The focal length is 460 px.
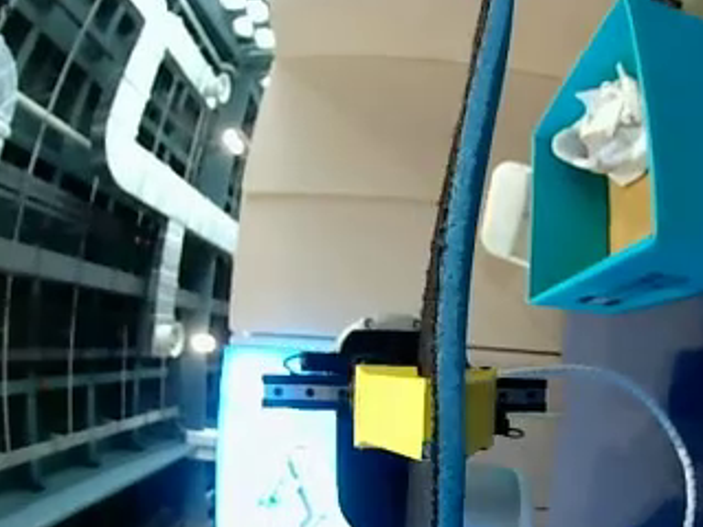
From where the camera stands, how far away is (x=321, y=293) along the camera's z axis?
2.074m

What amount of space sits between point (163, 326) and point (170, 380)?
100.3cm

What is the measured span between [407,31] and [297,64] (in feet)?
1.856

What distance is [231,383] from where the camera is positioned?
184.0 cm

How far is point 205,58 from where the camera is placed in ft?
16.981

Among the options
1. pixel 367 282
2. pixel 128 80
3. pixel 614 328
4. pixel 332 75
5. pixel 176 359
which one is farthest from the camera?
pixel 176 359

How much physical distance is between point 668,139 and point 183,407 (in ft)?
20.545

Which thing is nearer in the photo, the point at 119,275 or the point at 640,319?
the point at 640,319

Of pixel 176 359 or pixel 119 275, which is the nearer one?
pixel 119 275

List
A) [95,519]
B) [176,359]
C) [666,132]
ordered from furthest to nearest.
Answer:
[176,359] > [95,519] > [666,132]

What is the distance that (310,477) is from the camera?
1.709 meters

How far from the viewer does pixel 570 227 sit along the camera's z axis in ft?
2.219

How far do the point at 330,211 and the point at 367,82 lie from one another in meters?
0.698

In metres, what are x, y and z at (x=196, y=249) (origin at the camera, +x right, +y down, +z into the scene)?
(-2.084, -0.274, 6.026)

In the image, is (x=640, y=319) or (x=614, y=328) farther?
(x=614, y=328)

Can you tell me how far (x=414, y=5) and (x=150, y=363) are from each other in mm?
5203

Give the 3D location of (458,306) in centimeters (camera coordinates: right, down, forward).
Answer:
(2.1, 0.8, 8.9)

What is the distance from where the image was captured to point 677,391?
42.4 centimetres

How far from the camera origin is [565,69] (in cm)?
213.1

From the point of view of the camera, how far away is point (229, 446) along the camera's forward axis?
69.38 inches

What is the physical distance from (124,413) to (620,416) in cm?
585.4

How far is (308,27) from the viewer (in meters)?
2.123

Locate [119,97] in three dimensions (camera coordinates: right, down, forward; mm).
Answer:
(-2139, -1604, 3666)
